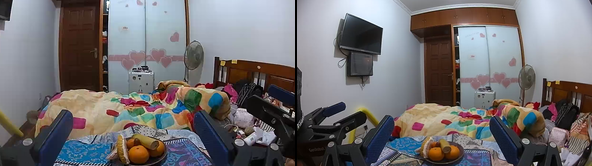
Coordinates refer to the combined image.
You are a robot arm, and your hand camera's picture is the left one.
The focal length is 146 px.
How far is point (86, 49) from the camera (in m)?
2.77
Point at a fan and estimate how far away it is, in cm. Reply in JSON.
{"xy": [194, 55], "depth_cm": 197.4}
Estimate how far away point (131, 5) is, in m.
2.29
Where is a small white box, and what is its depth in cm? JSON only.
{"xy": [141, 80], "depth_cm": 204.0}
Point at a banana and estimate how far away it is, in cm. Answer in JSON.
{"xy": [145, 141], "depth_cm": 42.7}
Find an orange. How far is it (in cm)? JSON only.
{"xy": [138, 154], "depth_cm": 39.1}
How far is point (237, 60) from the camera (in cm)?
136.0
